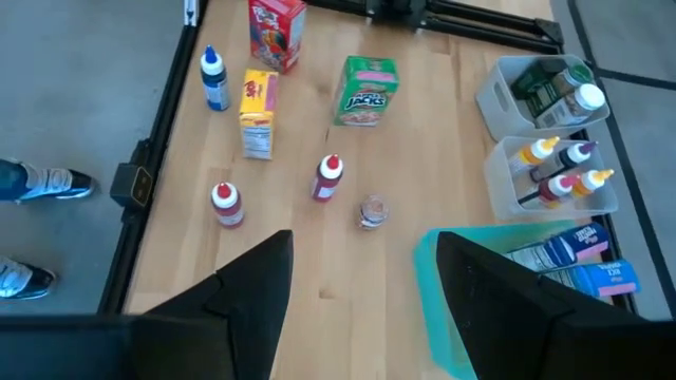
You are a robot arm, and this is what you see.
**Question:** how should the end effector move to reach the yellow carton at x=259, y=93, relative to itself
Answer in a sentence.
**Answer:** The gripper-frame move from the fingertips to the yellow carton is 10.5 centimetres to the left, 1.7 centimetres up and 33.6 centimetres forward.

